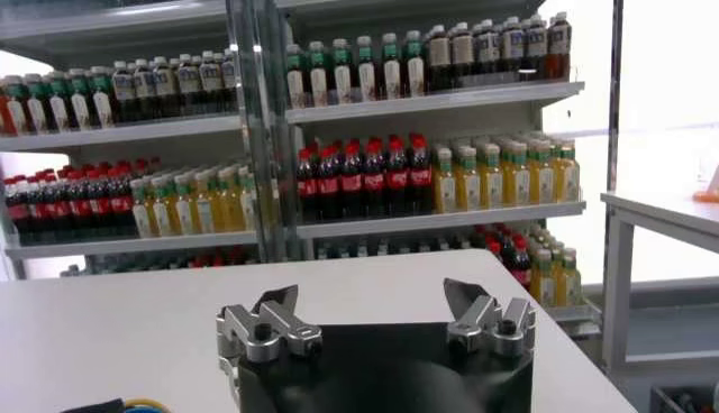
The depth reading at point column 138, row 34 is 121.3 cm.
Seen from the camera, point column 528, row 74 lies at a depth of 110.6 cm.
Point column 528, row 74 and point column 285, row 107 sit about 73.1 cm from each other.
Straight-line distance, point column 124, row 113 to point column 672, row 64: 193.8 cm.
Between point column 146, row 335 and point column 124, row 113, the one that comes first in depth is point column 146, row 335.
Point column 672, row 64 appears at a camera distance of 137.9 cm.
